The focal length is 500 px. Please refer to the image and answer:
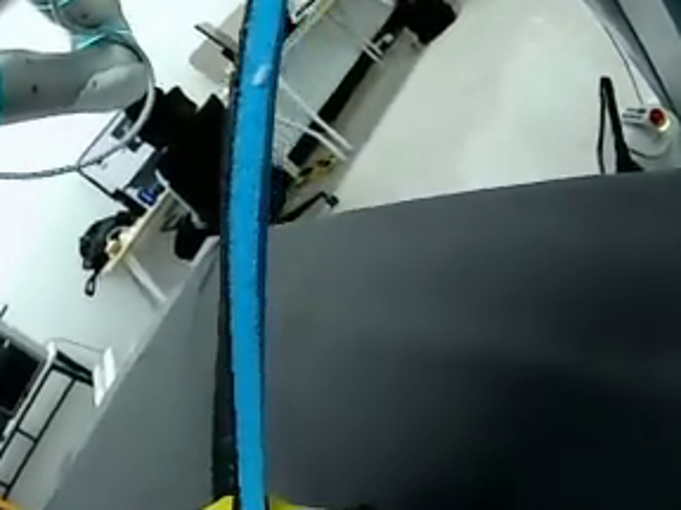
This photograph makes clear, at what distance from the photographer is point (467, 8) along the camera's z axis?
3.292m

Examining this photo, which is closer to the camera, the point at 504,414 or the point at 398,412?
the point at 504,414

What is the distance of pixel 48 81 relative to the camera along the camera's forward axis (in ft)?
1.674

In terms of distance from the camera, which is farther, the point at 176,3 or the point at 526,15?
the point at 176,3

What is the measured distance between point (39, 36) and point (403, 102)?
237.2cm

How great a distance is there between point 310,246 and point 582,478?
0.430 m

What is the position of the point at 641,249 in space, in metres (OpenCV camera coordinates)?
(0.173, -0.008, 0.249)

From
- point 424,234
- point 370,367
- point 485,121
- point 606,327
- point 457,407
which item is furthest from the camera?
point 485,121

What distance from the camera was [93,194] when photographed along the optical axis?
2776 mm

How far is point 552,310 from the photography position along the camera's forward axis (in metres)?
0.273

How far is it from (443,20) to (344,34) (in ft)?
3.022

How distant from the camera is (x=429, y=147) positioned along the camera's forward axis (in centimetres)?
235.9

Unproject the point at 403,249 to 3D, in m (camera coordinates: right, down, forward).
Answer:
(0.055, -0.006, 0.436)

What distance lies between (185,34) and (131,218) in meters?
1.417

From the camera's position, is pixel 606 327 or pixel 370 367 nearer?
pixel 606 327

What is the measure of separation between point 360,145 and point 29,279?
216.5cm

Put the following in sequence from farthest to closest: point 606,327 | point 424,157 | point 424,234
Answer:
point 424,157
point 424,234
point 606,327

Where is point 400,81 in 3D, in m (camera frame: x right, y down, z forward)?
(0.437, -1.179, 3.253)

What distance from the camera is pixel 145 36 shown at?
2.970 m

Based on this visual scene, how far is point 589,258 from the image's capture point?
0.901 feet

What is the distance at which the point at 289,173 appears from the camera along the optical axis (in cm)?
334.4

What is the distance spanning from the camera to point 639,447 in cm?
18.2

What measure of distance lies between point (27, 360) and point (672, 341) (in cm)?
271.1
